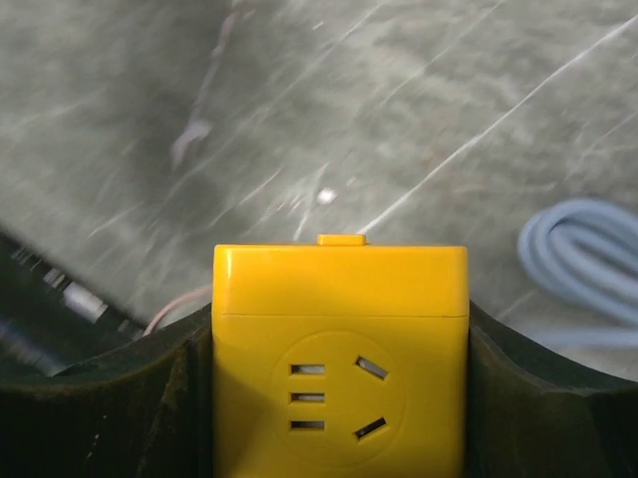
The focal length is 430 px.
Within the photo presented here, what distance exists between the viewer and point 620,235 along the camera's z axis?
0.180 metres

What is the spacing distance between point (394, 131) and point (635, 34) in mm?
107

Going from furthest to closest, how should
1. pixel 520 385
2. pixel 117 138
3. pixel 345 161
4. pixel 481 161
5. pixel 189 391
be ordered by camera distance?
1. pixel 117 138
2. pixel 345 161
3. pixel 481 161
4. pixel 189 391
5. pixel 520 385

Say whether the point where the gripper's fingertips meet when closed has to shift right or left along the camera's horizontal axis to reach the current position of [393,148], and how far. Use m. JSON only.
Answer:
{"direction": "right", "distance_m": 0.026}

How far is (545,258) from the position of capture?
0.633 ft

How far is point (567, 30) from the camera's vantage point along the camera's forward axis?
6.69 inches

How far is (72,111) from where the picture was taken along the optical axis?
10.50 inches

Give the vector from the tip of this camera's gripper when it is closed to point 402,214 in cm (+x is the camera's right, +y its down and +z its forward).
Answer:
(3.1, -3.0, 6.4)

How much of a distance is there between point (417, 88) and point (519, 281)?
0.342ft

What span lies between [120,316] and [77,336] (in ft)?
0.137

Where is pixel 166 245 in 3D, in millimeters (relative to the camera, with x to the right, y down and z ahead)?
(-89, 4, 266)

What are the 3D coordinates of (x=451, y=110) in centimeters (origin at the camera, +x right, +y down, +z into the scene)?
(6.1, -6.0, 19.4)

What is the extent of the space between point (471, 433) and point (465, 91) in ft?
0.491

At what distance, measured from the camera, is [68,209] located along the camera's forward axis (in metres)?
0.286

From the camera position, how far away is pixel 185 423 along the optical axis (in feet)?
0.291

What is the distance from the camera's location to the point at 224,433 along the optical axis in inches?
3.86

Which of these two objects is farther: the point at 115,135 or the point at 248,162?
the point at 115,135

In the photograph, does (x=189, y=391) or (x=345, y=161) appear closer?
(x=189, y=391)

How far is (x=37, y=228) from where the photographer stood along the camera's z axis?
299 millimetres

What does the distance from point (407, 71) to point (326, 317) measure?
0.473 feet

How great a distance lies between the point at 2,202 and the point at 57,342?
9.9 cm

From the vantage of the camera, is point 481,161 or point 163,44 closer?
point 481,161

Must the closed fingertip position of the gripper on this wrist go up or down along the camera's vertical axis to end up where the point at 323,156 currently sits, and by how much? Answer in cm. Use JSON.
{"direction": "up", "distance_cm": 6.0}

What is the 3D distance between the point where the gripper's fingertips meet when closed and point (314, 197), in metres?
0.088

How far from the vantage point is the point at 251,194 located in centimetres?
23.9

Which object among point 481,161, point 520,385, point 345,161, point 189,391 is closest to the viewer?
point 520,385

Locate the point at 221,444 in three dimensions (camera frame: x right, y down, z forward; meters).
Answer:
(-0.021, 0.046, 0.098)
